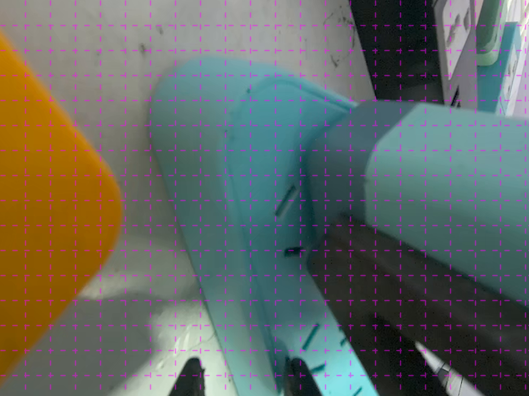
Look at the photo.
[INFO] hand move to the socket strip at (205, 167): 1 cm to the left, 6 cm up, 0 cm forward
